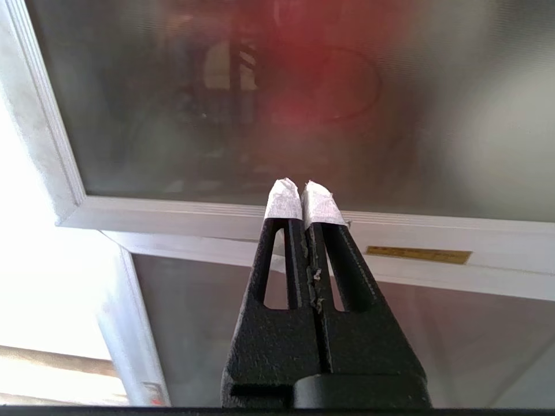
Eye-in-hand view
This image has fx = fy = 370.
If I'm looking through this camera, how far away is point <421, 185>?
about 294 mm

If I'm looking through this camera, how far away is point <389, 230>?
about 304 mm

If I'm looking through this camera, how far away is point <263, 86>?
about 256 mm

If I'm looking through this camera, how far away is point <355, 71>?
about 244 mm

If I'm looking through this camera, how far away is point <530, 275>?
about 312 mm

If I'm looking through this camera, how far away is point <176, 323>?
about 435 mm

